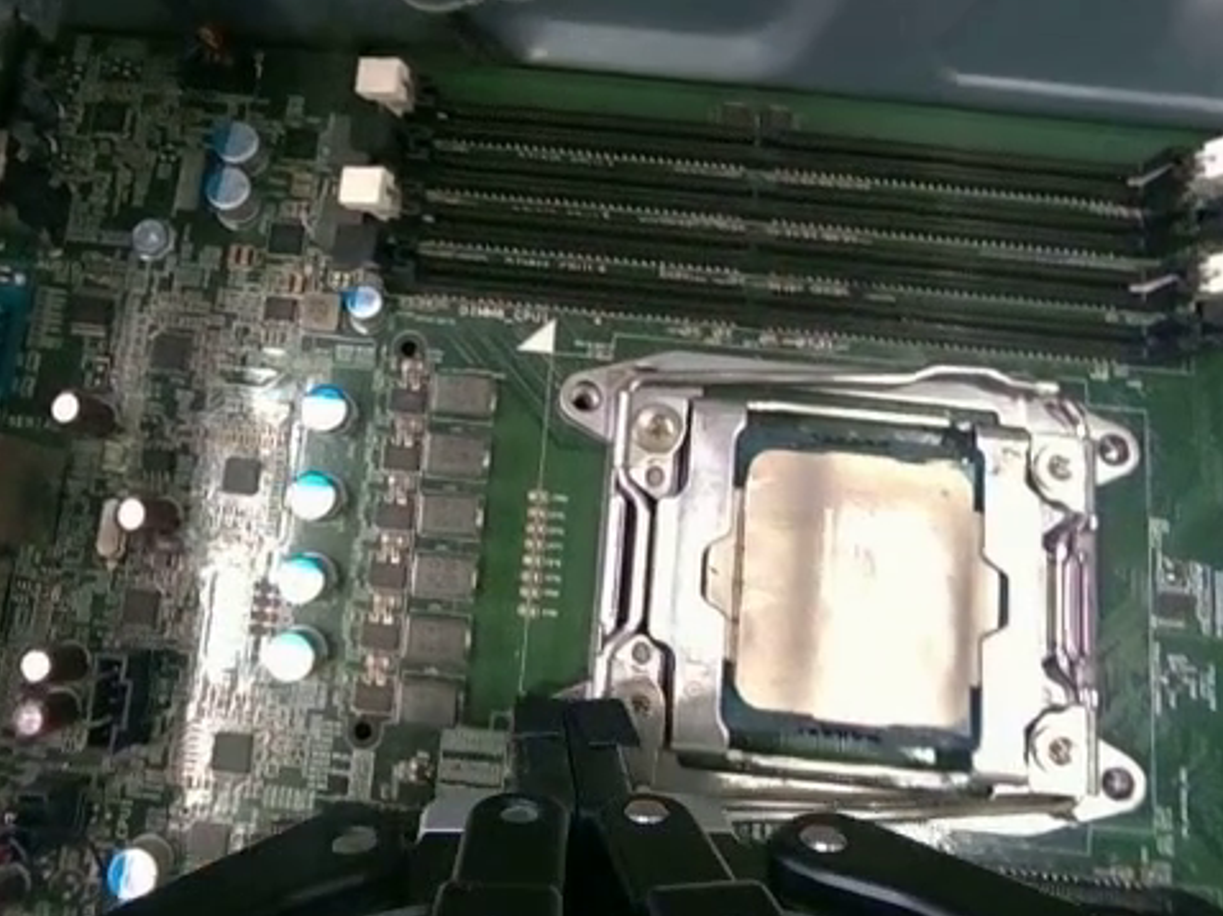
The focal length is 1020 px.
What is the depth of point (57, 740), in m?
0.169
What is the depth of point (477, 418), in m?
0.179
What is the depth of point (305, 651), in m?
0.166
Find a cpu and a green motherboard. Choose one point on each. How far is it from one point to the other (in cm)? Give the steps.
Cpu: pixel (858, 607), depth ≈ 16.8 cm
Green motherboard: pixel (459, 472), depth ≈ 17.4 cm
Difference in the image plane ≈ 7.0 cm
Depth difference = 17.4 − 16.8 = 0.6 cm
Distance = √(difference in the image plane² + depth difference²) = √(7.0² + 0.6²) = 7.0 cm
